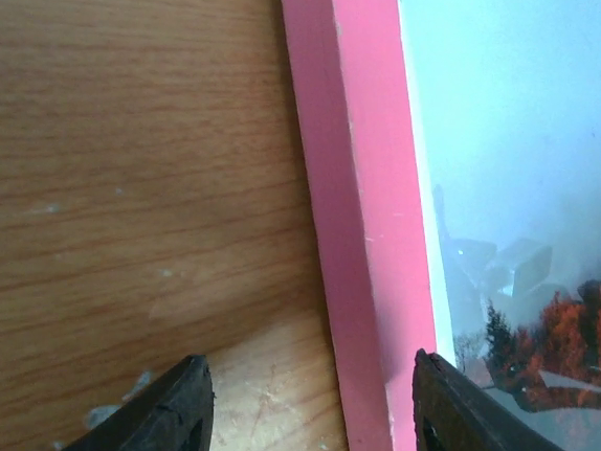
How far does the point at (43,114) lie from the point of view of this shot?
a: 1.6in
b: 0.4in
c: 3.1in
d: 0.8in
c: 3.1in
How far does the point at (288,347) lie from the point of view of this shot?
a: 2.3in
b: 8.1in
c: 4.4in
d: 15.0in
c: 4.4in
How far does the point at (483,381) lie from the point of view of this shot?
a: 6.1in
b: 3.0in
a: 6.1in
How far does the point at (422,446) lie from the point of view of this shot?
a: 2.4in
b: 1.2in
c: 3.5in
d: 1.7in
c: 3.5in
How far does the point at (525,362) lie from the point of view of this shot?
a: 3.5in
b: 6.8in
b: 6.8in
How far does the point at (431,168) lie from the point of view of this shot?
a: 2.7in
b: 21.1in
c: 10.7in
d: 5.4in
d: 5.4in
How far is the point at (595,149) from where the picture was taken?
a: 17.3in
b: 8.3in
b: 8.3in
